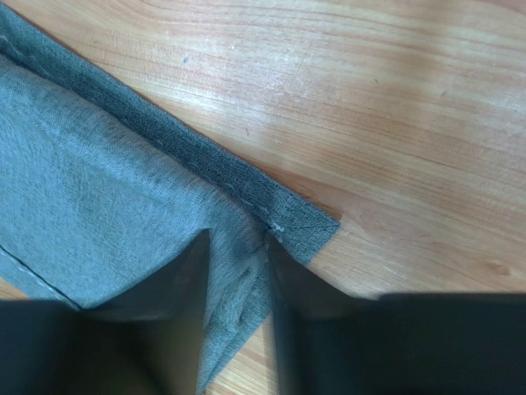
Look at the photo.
<question>Does the cloth at (97, 184) lie left or right of the jaws?</question>
<answer>Left.</answer>
<question>In gripper-forward terms, how far away is the cloth at (97, 184) from the tips in cm?</question>
<answer>About 6.5 centimeters.</answer>
